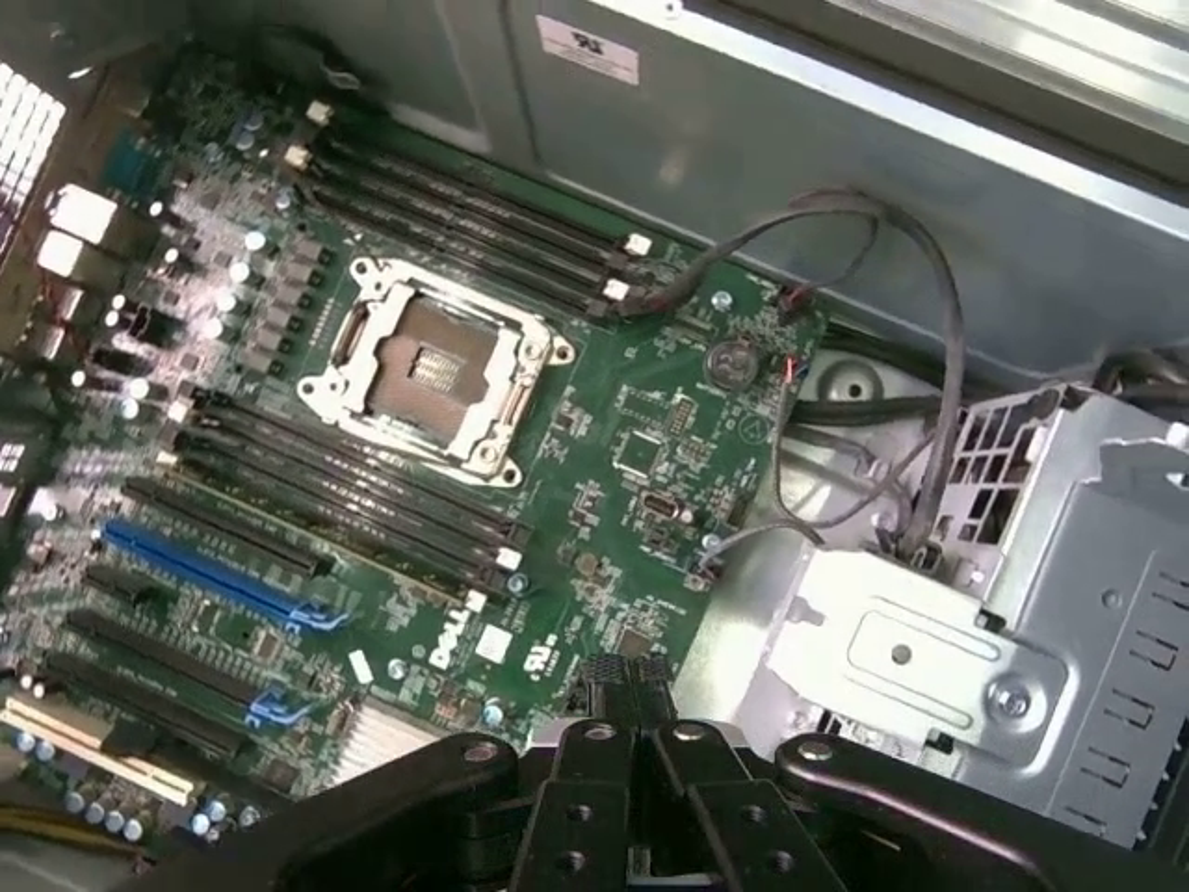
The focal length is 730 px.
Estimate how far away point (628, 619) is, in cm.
30.4
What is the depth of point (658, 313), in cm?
30.7
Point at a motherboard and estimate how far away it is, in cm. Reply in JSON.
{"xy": [378, 474], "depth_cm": 30.6}
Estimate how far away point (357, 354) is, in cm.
30.7
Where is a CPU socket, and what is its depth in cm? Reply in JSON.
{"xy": [435, 367], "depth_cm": 30.8}
